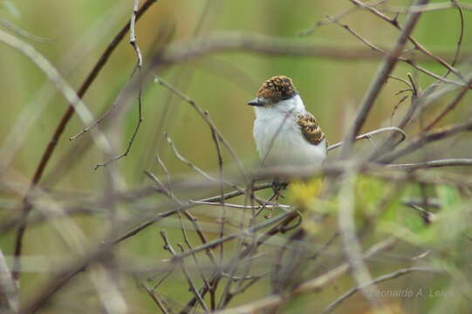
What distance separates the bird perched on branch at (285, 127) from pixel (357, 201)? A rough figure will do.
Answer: 33 cm.
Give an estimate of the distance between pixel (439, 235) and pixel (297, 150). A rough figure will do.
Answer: 33 cm.
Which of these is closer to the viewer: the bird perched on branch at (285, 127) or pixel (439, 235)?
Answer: Pixel (439, 235).
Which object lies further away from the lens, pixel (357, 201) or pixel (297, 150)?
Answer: Pixel (297, 150).
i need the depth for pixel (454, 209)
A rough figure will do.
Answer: 43 cm.
